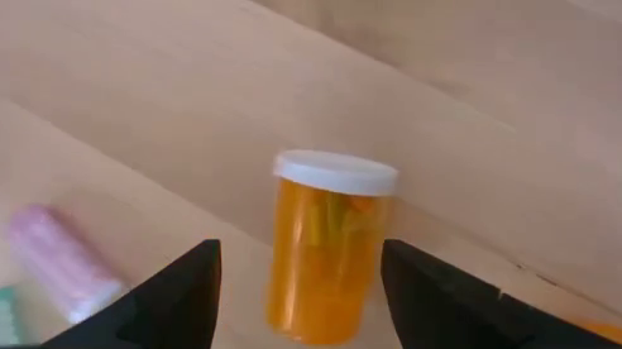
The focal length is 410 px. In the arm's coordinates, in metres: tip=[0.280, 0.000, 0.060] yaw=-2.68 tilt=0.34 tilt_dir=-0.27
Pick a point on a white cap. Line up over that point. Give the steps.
White cap: at (336, 172)
Where the gripper would land: (331, 229)
Error right in the picture ≈ 0.002 m
Error up in the picture ≈ 0.019 m
Picture right, in the arm's axes = (cos(yaw), sin(yaw)) = (cos(-2.68), sin(-2.68)) = (-0.895, -0.445)
Picture up, in the arm's axes = (-sin(yaw), cos(yaw)) = (0.445, -0.895)
Move = error right · picture right + error up · picture up = 0.002 · (-0.895, -0.445) + 0.019 · (0.445, -0.895) = (0.007, -0.018) m
New position = tip + move = (0.280, 0.000) + (0.007, -0.018) = (0.287, -0.018) m
Distance to move = √(0.007² + (-0.018)²) = 0.019 m
Lined up to begin with (within 0.02 m)? 0.019 < 0.02, so yes
